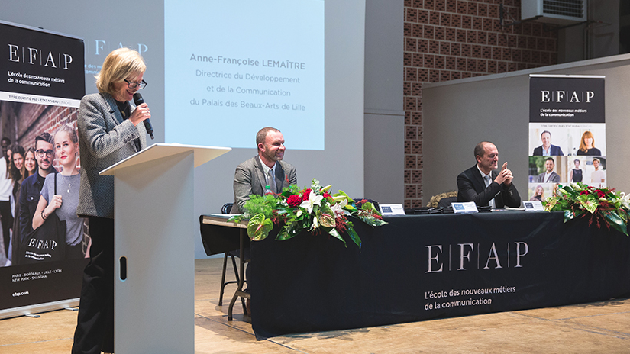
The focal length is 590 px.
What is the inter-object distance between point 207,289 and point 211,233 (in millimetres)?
1322

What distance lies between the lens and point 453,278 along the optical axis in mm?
3609

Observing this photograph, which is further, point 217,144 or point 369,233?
point 217,144

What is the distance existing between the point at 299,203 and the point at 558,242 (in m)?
1.91

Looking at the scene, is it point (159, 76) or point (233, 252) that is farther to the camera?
point (159, 76)

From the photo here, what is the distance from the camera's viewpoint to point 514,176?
8124 mm

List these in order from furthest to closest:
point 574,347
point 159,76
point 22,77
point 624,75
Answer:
point 624,75 → point 159,76 → point 22,77 → point 574,347

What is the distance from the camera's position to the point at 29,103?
3823mm

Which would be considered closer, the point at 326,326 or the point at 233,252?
the point at 326,326

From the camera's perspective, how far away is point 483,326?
11.0 ft

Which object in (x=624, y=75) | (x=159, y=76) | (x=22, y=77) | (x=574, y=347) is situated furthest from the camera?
(x=624, y=75)

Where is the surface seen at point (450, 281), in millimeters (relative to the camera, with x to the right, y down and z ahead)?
(822, 636, 3603)

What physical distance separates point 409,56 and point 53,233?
648 cm

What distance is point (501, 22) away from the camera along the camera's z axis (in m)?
9.64

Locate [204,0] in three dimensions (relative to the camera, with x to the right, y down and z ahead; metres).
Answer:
(-1.13, -1.81, 6.05)

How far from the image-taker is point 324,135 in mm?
6786

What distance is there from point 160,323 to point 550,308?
277 cm

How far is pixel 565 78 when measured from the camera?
5345 mm

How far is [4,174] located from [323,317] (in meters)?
2.24

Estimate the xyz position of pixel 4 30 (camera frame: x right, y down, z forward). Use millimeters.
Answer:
(-1939, -914, 3680)

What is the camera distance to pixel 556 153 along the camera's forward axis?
5456 millimetres

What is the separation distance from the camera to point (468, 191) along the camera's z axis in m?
4.37

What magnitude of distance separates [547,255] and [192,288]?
2647 millimetres
